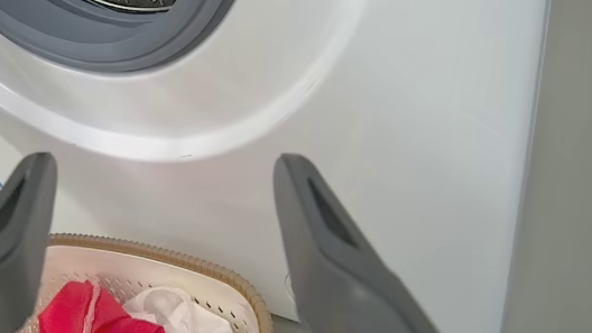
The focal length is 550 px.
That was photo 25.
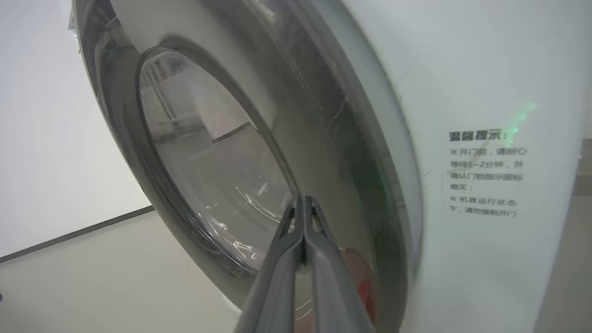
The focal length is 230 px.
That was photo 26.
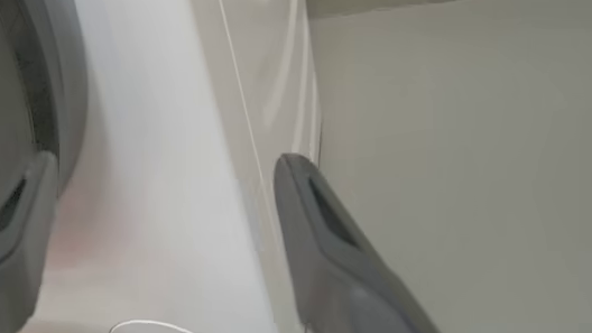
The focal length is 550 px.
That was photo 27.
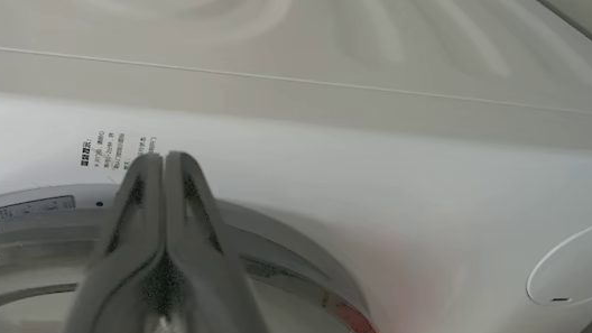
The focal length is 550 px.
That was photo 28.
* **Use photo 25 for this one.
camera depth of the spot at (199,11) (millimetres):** 353
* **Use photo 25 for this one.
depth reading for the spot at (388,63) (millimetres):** 319
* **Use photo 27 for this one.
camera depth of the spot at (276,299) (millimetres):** 459
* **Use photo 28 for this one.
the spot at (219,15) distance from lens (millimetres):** 415
